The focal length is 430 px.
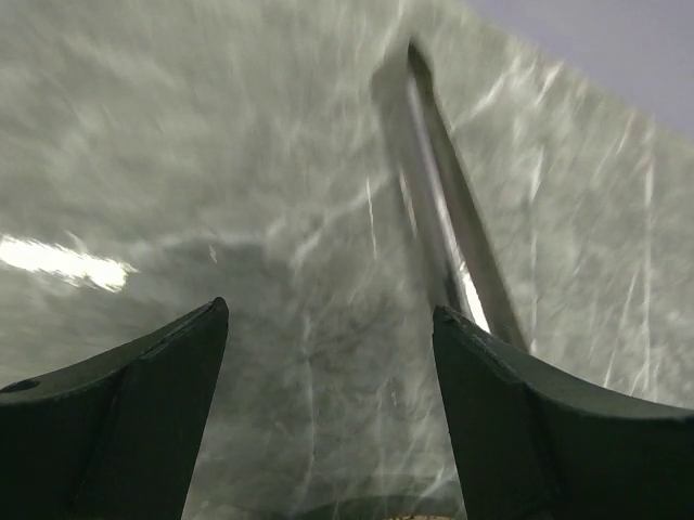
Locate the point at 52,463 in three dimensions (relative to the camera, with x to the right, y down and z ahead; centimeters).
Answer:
(-4.4, 3.0, 6.3)

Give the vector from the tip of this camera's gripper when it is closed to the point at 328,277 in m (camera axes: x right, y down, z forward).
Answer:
(-0.002, -0.011, 0.040)

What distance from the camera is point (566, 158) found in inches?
9.84

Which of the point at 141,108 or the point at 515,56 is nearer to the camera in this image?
the point at 141,108

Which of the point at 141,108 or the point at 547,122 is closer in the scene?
the point at 141,108

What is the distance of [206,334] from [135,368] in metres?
0.042

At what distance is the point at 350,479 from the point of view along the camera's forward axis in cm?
18.9

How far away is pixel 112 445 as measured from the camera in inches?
3.07

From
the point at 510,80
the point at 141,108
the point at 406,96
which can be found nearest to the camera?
the point at 141,108

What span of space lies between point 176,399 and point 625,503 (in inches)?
3.73

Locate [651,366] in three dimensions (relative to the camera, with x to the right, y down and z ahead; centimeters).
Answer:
(19.7, 6.7, 27.0)

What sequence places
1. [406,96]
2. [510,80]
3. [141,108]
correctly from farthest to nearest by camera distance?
[510,80] > [406,96] > [141,108]

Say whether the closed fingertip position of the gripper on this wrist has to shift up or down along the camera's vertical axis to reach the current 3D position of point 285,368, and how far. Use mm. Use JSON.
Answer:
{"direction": "down", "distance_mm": 27}

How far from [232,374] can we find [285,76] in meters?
0.130

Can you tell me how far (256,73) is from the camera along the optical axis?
181 mm

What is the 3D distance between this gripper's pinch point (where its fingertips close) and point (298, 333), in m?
0.039

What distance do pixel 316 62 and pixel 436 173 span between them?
78mm

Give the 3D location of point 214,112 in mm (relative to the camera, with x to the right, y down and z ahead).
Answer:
(-54, -62, 174)

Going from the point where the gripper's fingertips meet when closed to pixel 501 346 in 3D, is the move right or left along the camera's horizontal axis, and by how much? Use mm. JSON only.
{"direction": "right", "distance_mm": 44}

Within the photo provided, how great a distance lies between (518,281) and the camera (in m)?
0.231

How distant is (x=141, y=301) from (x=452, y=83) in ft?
0.597

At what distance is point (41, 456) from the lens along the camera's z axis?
60mm

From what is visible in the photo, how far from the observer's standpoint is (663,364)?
27.5 centimetres

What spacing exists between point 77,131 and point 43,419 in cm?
13.0

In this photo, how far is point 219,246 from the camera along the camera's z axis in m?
0.172

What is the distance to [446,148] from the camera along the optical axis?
0.217 metres

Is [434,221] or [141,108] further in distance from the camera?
[434,221]
